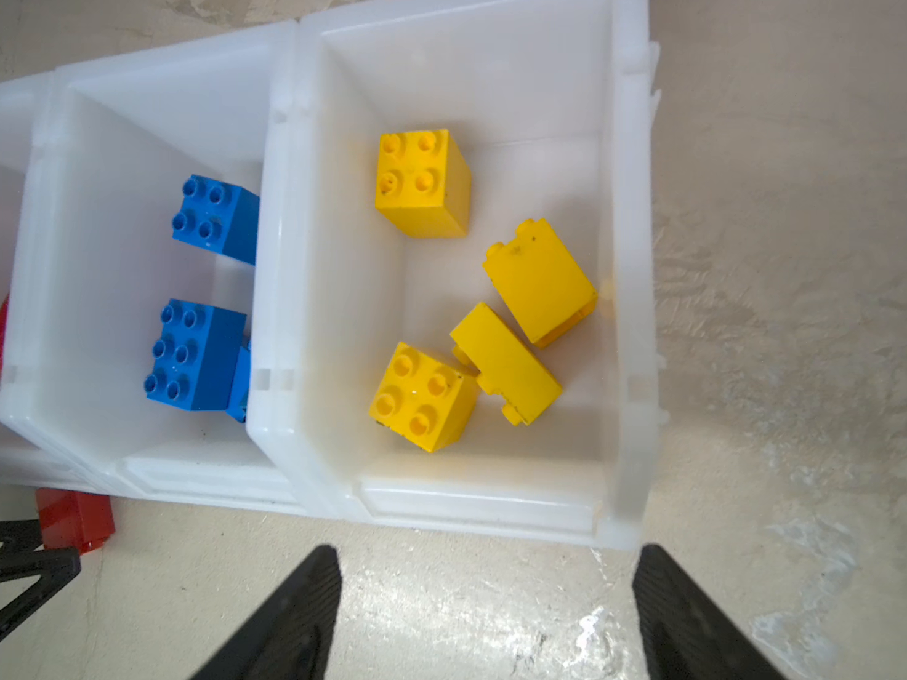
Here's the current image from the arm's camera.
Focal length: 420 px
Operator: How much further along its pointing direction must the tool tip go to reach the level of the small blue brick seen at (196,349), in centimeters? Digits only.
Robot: 11.5
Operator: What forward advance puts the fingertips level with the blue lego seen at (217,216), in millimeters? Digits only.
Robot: 141
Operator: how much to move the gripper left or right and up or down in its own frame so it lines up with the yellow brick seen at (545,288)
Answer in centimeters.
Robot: right 2.5 and up 2.9
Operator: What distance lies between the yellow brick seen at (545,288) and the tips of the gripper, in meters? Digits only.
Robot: 0.103
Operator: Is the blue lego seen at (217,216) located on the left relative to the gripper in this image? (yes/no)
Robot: Yes
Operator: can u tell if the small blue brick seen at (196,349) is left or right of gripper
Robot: left
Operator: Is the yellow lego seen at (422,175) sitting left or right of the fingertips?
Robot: left
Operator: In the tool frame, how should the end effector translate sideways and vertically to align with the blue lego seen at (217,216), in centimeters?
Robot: left 12.6 and up 4.7
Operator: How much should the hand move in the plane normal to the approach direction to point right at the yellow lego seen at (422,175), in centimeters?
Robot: left 2.5 and up 6.6
